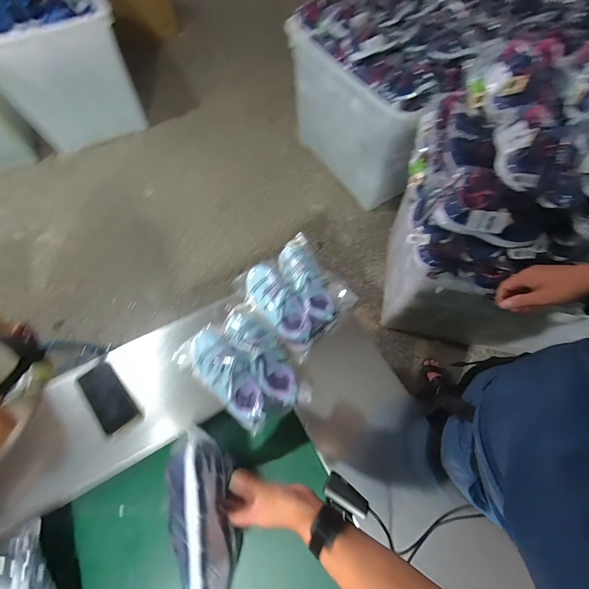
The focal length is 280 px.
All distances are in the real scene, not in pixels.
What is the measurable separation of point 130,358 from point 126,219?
1.291m

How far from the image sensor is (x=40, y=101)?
1.640m

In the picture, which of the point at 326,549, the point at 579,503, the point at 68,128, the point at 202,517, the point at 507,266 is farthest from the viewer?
the point at 68,128

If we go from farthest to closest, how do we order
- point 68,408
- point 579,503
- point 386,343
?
point 386,343
point 68,408
point 579,503

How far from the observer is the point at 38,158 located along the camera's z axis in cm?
184.3

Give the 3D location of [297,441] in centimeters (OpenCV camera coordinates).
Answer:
(0.8, 36.0, 69.6)

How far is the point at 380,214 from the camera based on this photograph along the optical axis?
5.912 feet

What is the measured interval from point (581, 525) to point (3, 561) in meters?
0.785

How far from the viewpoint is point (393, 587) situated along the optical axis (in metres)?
0.347

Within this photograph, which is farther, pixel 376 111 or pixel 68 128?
pixel 68 128

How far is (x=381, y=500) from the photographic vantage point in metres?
0.552

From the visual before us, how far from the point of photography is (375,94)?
3.928 ft

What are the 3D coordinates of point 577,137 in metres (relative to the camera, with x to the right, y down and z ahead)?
(0.667, -0.369, 0.668)

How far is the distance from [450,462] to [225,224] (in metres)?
1.416

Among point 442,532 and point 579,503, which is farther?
point 442,532

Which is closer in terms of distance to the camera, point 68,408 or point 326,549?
point 326,549

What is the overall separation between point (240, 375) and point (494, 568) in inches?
22.31

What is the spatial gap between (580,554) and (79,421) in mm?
811

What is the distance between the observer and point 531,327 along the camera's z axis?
108.6 cm

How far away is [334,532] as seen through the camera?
15.52 inches

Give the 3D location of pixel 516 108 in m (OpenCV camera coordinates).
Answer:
(0.574, -0.479, 0.730)

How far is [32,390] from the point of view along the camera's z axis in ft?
2.327

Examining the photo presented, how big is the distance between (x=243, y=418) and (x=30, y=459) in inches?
22.15
